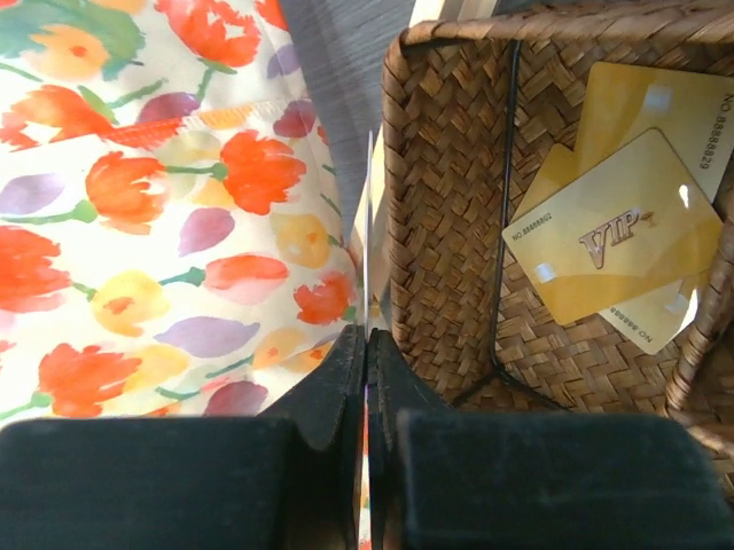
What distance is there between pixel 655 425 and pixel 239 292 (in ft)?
0.68

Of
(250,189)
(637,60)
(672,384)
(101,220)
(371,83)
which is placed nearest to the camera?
(672,384)

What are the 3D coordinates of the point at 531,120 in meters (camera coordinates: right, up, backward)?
(0.071, 0.067, -0.213)

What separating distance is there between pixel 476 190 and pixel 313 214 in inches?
3.24

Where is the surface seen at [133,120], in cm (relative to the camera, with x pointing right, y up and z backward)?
(-10.0, 6.6, -21.3)

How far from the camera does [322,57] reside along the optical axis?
0.30 metres

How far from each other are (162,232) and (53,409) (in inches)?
3.19

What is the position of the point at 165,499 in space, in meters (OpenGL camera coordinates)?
(-0.013, -0.014, -0.031)

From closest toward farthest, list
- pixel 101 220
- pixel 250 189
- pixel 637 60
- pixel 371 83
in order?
1. pixel 637 60
2. pixel 101 220
3. pixel 250 189
4. pixel 371 83

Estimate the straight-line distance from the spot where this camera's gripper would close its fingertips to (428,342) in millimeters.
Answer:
91

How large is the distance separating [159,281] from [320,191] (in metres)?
0.09

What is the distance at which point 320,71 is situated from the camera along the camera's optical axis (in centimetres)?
30.6

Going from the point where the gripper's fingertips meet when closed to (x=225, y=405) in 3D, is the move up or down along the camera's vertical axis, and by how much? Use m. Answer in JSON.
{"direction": "down", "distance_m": 0.039}

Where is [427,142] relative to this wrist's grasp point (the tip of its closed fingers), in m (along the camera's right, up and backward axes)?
(0.024, 0.069, -0.038)

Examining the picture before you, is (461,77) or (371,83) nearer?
(461,77)

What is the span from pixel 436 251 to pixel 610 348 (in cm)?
9.3

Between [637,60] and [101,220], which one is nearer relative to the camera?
[637,60]

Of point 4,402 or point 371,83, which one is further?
point 371,83

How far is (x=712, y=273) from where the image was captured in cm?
10.9

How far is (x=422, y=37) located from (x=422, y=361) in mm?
144

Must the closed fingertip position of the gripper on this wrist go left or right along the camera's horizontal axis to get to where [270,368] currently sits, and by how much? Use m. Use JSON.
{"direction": "left", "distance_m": 0.045}

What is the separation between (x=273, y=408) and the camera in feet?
0.29

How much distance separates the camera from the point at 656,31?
101 mm

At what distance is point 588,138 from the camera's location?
0.640 ft

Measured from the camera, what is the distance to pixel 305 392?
9.5cm

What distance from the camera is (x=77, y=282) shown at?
0.20 m

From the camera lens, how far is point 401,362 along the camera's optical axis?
0.372 feet
